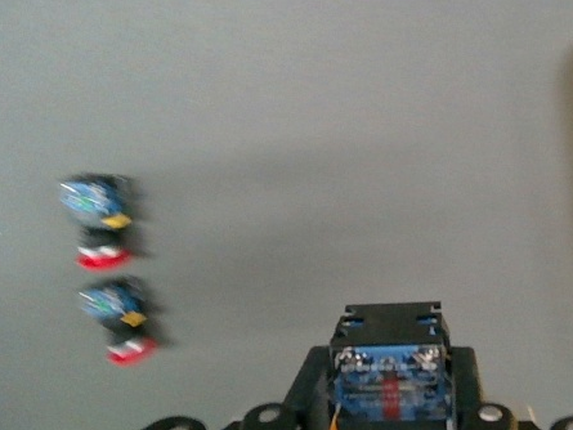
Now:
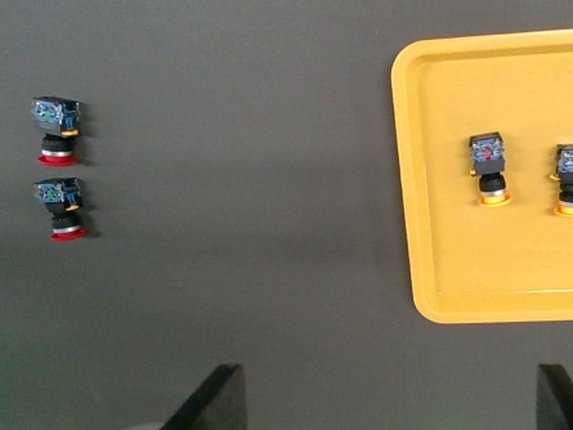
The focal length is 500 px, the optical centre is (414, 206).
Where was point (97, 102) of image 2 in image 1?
[146, 173]
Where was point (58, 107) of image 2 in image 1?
[94, 188]
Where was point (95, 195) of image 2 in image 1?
[162, 294]
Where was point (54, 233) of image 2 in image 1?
[115, 354]
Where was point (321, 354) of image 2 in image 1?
out of view
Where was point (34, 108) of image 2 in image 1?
[63, 195]
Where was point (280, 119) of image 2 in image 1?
[404, 160]
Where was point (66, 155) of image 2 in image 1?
[115, 249]
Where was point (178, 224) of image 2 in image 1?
[274, 318]
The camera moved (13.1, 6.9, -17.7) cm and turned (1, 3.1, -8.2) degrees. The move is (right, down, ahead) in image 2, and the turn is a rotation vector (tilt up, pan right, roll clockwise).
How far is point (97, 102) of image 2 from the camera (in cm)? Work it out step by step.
Match in image 1: (146, 173)
Lens distortion: small
Corrected for the turn = (146, 173) rotated by (-1, -3.1, 8.2) degrees = (118, 140)
Disparity in y = 140 - 102 = 38 px
Pixels from centre = 140 - 206 = -66 px
Depth = (focal length × move down - pixels from centre × move ahead) / disparity = (500 × 6.9 - (-66) × (-17.7)) / 38 = (3450 - 1168.2) / 38 = 2281.8 / 38 = 60.0 cm
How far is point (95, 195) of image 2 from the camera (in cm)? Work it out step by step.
Match in image 1: (162, 294)
Lens distortion: small
Corrected for the turn = (162, 294) rotated by (-1, -3.1, 8.2) degrees = (115, 266)
Disparity in y = 266 - 195 = 71 px
Pixels from centre = 266 - 206 = 60 px
Depth = (focal length × move down - pixels from centre × move ahead) / disparity = (500 × 6.9 - 60 × (-17.7)) / 71 = (3450 - (-1062)) / 71 = 4512 / 71 = 63.5 cm
